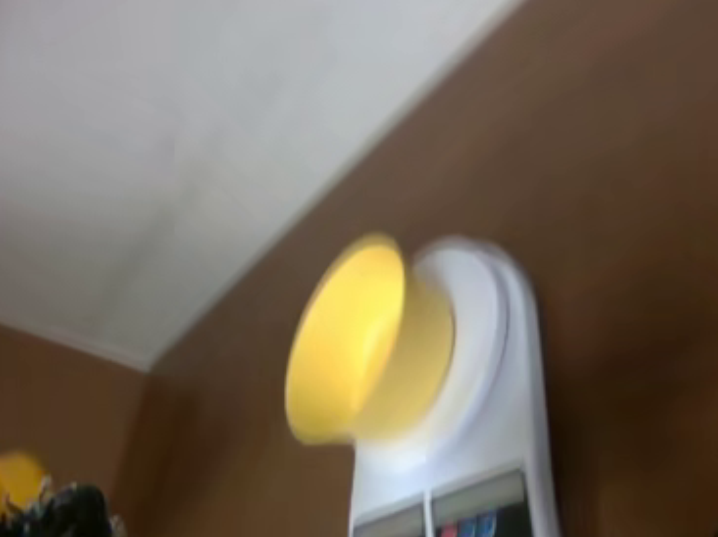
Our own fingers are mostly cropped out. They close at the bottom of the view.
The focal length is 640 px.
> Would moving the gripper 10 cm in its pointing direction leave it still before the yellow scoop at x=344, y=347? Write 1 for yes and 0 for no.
1
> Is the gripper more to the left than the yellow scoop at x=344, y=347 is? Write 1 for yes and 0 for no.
0
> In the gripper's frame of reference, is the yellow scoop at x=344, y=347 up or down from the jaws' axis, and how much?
14 cm down
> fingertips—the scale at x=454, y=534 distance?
24 cm
